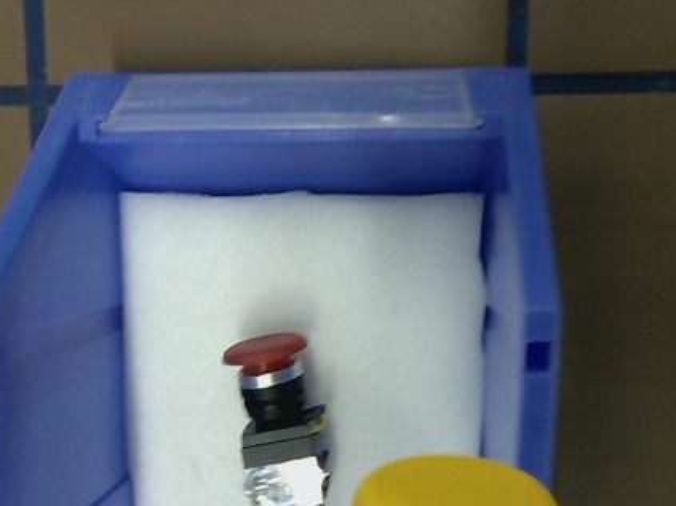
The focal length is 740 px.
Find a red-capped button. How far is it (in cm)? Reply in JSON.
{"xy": [270, 353], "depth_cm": 31.6}
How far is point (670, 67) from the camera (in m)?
0.365
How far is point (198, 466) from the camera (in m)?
0.359
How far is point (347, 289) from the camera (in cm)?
34.8
